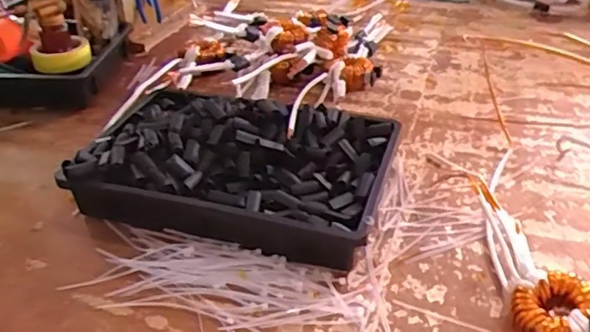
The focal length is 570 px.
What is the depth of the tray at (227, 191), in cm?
69.7
